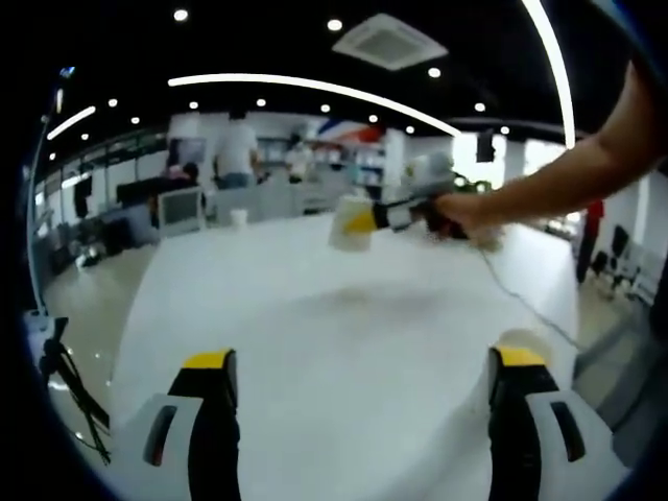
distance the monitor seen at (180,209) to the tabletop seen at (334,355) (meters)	2.0
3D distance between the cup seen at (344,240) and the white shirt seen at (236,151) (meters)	2.2
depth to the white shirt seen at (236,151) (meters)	1.9
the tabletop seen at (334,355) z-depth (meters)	0.3
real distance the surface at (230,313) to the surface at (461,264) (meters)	0.6
